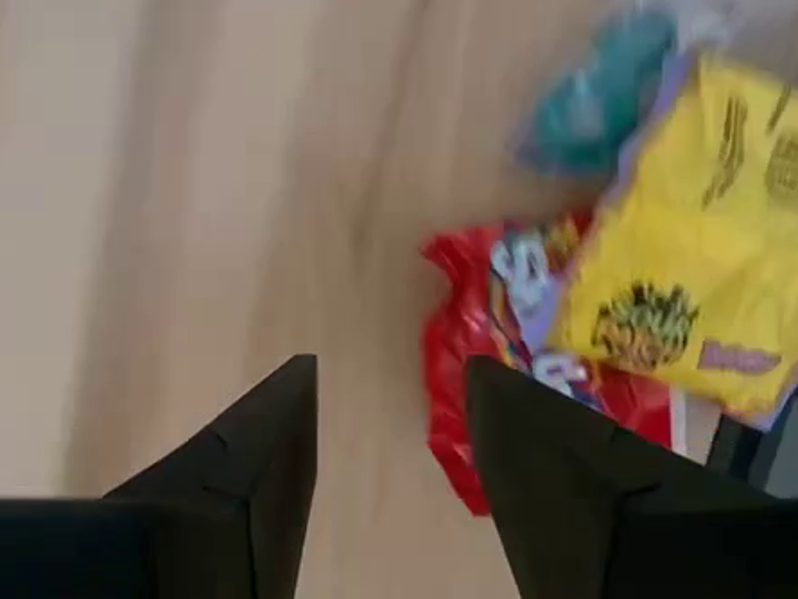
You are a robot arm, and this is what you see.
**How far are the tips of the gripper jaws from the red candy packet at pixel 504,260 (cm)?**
approx. 6.3cm

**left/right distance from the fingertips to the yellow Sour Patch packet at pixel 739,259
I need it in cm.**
9.0cm right

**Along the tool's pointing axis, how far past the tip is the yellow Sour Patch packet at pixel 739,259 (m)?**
approx. 0.040m

